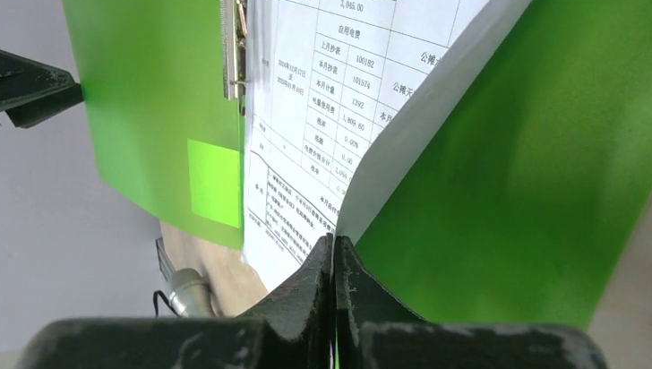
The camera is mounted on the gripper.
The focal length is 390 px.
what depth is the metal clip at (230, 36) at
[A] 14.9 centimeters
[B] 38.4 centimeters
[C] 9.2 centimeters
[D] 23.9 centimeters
D
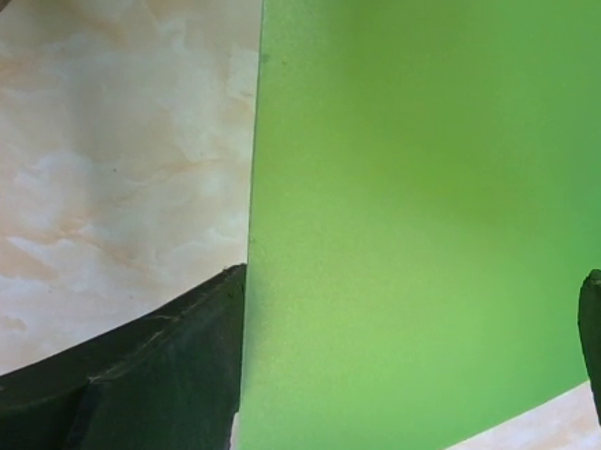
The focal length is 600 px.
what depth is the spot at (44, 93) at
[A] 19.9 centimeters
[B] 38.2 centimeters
A
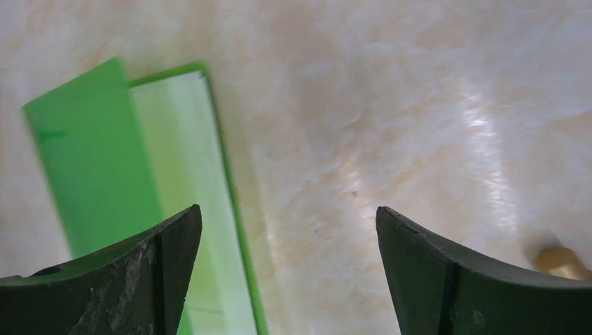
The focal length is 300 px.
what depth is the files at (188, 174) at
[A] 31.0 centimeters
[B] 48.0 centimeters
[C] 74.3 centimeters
A
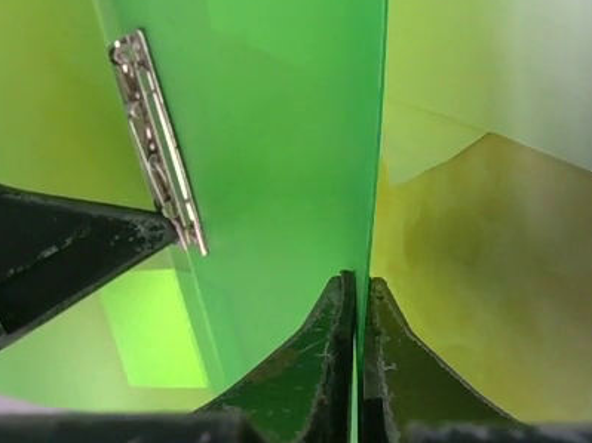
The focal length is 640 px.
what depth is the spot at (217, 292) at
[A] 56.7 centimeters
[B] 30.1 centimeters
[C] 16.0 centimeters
B
